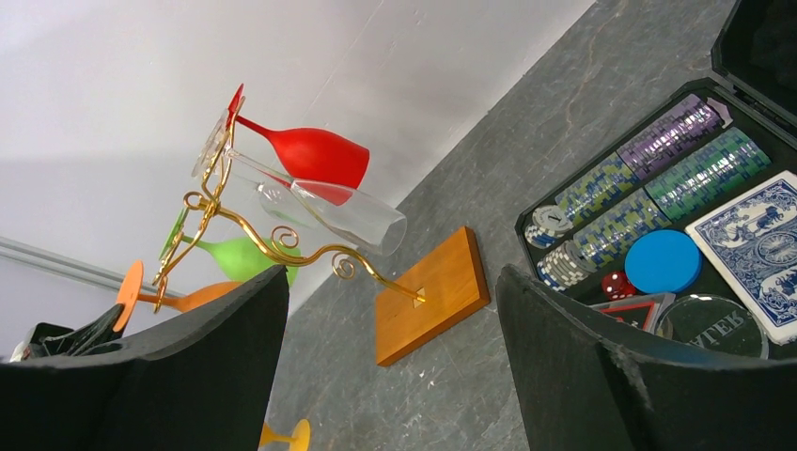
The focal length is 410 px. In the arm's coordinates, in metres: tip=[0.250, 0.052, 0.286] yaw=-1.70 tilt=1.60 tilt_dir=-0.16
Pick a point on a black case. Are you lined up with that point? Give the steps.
Black case: at (759, 101)
Where the gripper would land if lowered straight down: (718, 415)
Error right in the image ≈ 0.131 m
Error up in the image ≈ 0.168 m
Image right, in the arm's axes = (cos(yaw), sin(yaw)) = (cos(-1.70), sin(-1.70)) = (-0.129, -0.992)
Image up, in the arm's axes = (-sin(yaw), cos(yaw)) = (0.992, -0.129)
Move = error right × image right + error up × image up = 0.131 × (-0.129, -0.992) + 0.168 × (0.992, -0.129) = (0.150, -0.152) m
Goal = tip + move = (0.250, 0.052) + (0.150, -0.152) = (0.400, -0.100) m
Length of the move = √(0.150² + (-0.152)²) = 0.214 m
Lined up (within 0.02 m)? 0.214 ≥ 0.02, so no
